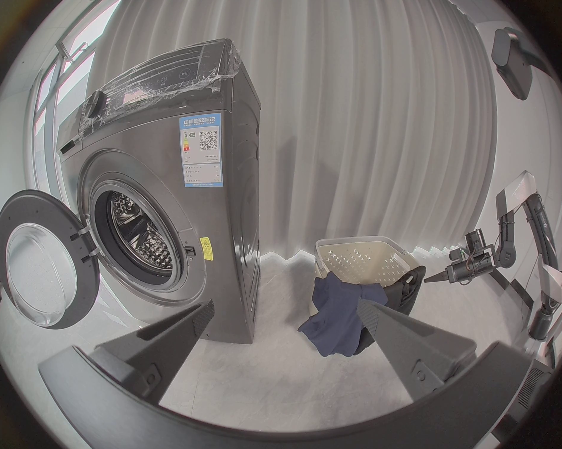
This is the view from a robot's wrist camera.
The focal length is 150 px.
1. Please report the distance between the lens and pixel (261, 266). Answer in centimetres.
Roughly 93.5 centimetres
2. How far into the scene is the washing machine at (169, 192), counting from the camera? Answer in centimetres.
Roughly 22.9 centimetres
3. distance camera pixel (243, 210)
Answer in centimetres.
Roughly 33.7 centimetres
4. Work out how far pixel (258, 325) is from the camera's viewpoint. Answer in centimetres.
Roughly 58.6 centimetres
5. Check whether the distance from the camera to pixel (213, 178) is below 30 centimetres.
Yep
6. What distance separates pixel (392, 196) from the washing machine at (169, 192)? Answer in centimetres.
Roughly 102.8 centimetres
